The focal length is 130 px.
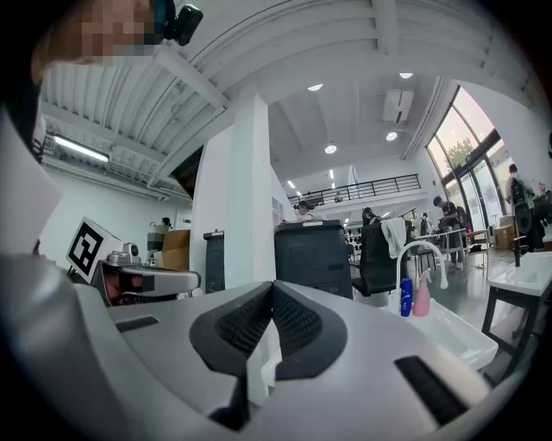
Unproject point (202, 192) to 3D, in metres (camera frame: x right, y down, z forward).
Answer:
(-0.873, -0.298, 1.393)

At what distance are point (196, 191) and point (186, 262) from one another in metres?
0.836

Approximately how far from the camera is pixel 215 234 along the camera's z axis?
42.39 inches

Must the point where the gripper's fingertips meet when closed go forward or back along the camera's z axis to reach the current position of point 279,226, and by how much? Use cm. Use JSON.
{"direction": "forward", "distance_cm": 78.9}

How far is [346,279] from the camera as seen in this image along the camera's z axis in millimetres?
791

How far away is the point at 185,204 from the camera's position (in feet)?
11.513

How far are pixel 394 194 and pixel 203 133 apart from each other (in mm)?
6611

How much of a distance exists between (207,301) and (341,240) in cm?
94.5

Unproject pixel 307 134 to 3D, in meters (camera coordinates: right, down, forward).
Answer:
(1.253, -3.404, 4.735)

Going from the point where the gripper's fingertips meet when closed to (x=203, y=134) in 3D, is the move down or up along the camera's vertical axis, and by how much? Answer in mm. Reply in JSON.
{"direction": "up", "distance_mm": 1186}

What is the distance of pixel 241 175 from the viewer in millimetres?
761

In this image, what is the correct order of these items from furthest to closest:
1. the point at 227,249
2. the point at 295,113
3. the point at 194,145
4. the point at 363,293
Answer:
the point at 295,113
the point at 194,145
the point at 363,293
the point at 227,249

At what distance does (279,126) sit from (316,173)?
290.0 centimetres

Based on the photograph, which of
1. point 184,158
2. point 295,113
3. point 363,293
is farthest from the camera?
point 295,113

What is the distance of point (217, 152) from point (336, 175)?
19.354 feet

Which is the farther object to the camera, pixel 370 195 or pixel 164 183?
pixel 370 195

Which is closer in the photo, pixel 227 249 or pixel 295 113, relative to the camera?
pixel 227 249

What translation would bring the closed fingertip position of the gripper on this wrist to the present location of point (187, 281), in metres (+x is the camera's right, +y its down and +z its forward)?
(-0.105, 0.027, 0.029)

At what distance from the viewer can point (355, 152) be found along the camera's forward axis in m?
5.103

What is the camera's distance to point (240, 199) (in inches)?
28.69

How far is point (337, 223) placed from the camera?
2.735 ft

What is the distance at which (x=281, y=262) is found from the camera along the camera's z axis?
87.3 centimetres

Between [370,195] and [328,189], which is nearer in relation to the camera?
[370,195]

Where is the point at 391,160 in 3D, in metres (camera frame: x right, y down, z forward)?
(5.170, -2.594, 4.489)

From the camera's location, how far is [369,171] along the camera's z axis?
16.626ft

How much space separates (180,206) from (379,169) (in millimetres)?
7905

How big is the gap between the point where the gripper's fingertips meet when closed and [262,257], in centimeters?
60.9
